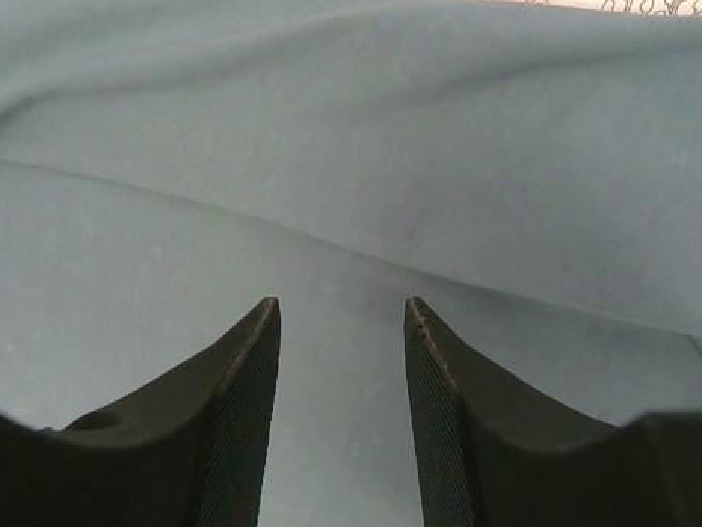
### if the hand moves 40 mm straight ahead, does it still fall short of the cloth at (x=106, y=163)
yes

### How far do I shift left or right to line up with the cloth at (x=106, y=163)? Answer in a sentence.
For the fingers to line up with the cloth at (x=106, y=163), the hand should shift 104 mm left.

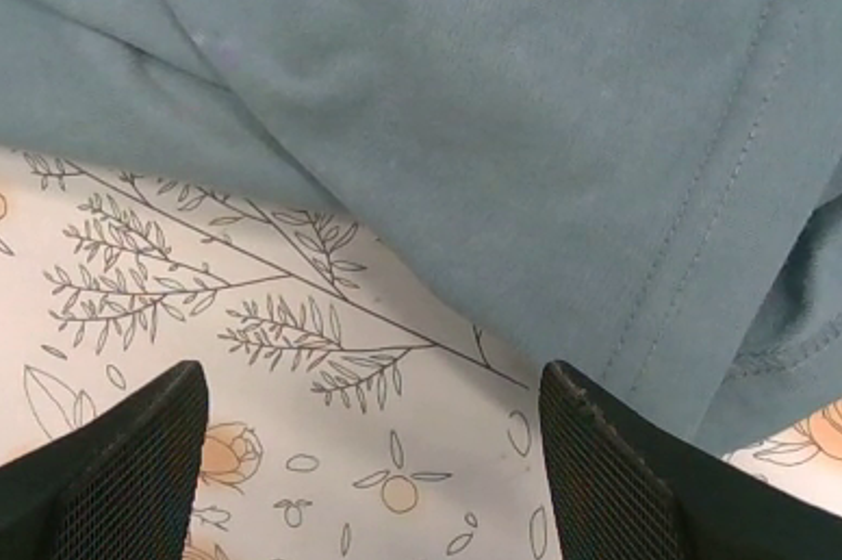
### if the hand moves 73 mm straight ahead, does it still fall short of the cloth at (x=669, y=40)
no

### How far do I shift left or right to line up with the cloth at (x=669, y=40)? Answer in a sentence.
For the fingers to line up with the cloth at (x=669, y=40), the hand should shift 57 mm right.

